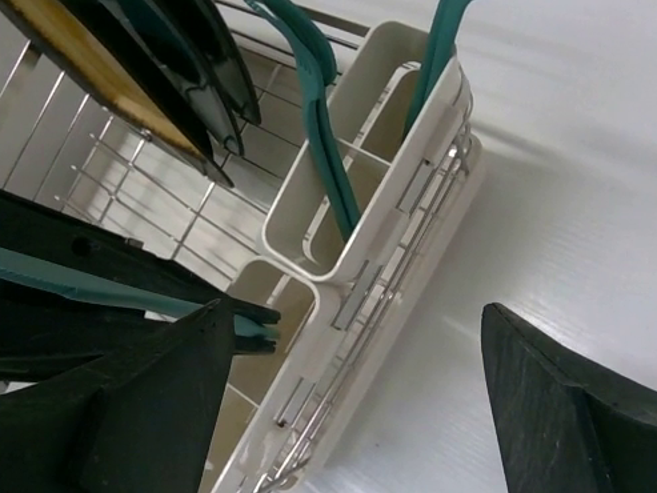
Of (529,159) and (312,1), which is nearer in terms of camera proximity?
(529,159)

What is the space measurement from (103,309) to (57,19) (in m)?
0.278

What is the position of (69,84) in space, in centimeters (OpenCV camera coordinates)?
(-24.0, -15.1, 50.7)

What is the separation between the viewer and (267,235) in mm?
254

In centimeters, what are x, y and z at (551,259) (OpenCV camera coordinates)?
(15.7, 0.9, 35.5)

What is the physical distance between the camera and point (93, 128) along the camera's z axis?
0.542 m

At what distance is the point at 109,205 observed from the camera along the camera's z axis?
554 millimetres

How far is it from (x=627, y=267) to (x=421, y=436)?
186mm

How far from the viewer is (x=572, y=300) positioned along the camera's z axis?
1.125 feet

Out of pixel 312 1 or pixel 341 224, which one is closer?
pixel 341 224

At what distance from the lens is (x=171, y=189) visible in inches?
20.53

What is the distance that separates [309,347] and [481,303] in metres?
0.169

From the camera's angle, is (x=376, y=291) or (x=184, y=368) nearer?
(x=184, y=368)

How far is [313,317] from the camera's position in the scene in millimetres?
240

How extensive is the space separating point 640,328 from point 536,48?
22.3 cm

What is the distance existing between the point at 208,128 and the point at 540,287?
28.1 cm

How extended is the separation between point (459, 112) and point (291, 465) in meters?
0.252

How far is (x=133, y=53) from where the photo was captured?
1.086ft

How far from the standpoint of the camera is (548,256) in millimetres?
356

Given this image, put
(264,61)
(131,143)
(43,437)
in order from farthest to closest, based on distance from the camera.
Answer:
(131,143), (264,61), (43,437)

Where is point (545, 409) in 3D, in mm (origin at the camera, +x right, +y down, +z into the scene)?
(39, 29, 90)

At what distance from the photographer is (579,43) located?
0.376m

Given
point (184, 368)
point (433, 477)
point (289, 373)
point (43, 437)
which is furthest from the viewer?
point (433, 477)
